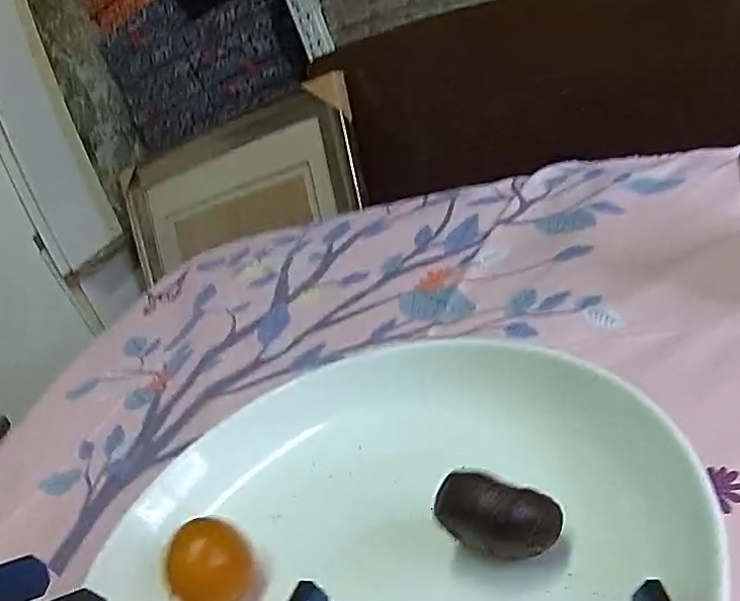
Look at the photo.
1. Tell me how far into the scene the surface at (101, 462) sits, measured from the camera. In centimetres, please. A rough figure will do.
Its depth is about 41 cm.
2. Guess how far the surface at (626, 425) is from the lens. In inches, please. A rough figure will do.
Maybe 8 in.
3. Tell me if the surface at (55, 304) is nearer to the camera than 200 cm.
Yes
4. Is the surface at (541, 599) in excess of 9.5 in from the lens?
No
